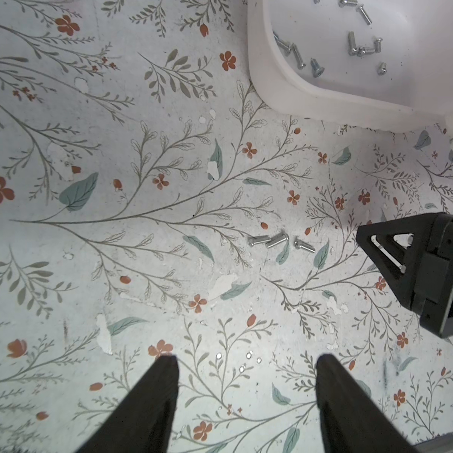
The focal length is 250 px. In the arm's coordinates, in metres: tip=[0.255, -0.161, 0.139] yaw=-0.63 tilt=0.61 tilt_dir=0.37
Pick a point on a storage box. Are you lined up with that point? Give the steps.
Storage box: at (298, 92)
Where the gripper would land if lowered vertically: (197, 292)
Offset right in the image ≈ 0.069 m
Offset up in the image ≈ 0.149 m
Image right, in the arm's axes = (cos(yaw), sin(yaw)) = (cos(-0.63), sin(-0.63)) = (0.808, -0.589)
Image up, in the arm's axes = (-sin(yaw), cos(yaw)) = (0.589, 0.808)
Move = offset right * image right + offset up * image up = 0.069 * (0.808, -0.589) + 0.149 * (0.589, 0.808) = (0.144, 0.080) m
New position = tip + move = (0.255, -0.161) + (0.144, 0.080) = (0.399, -0.081) m
Distance to move = sqrt(0.144^2 + 0.080^2) = 0.165 m
Lined up (within 0.02 m)? 0.165 >= 0.02, so no
